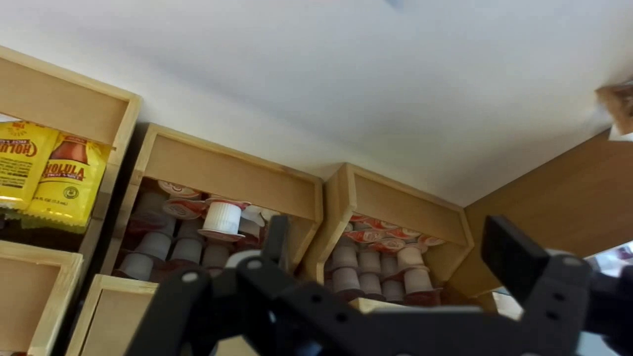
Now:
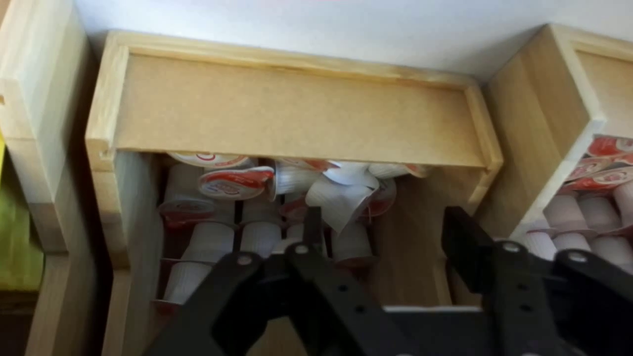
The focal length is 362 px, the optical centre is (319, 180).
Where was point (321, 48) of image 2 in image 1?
[247, 150]
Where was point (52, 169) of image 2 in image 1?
[116, 179]
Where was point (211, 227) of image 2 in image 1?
[158, 236]
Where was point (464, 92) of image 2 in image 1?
[314, 185]
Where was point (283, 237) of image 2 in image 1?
[202, 252]
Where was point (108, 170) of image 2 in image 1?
[136, 184]
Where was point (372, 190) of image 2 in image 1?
[260, 226]
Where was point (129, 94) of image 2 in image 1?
[153, 153]
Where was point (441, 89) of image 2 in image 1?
[303, 181]
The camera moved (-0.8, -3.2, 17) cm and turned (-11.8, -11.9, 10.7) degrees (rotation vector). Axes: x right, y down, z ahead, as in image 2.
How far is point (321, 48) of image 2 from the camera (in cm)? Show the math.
Match in image 1: (247, 150)
Lens distortion: small
Corrected for the turn = (247, 150) rotated by (11.8, 11.9, -10.7) degrees = (310, 81)
Disparity in y = 81 - 48 = 33 px
Pixels from centre = 81 - 180 = -99 px
Depth = (focal length * move down - pixels from centre * move ahead) / disparity = (362 * (-3.2) - (-99) * 17) / 33 = (-1158.4 - (-1683)) / 33 = 524.6 / 33 = 15.9 cm
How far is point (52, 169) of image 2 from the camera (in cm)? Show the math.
Match in image 1: (116, 179)
Lens distortion: small
Corrected for the turn = (116, 179) rotated by (11.8, 11.9, -10.7) degrees = (200, 136)
Disparity in x = 200 - 52 = 148 px
Pixels from centre = 200 - 319 = -119 px
Depth = (focal length * move right - pixels from centre * move ahead) / disparity = (362 * (-0.8) - (-119) * 17) / 148 = (-289.6 - (-2023)) / 148 = 1733.4 / 148 = 11.7 cm
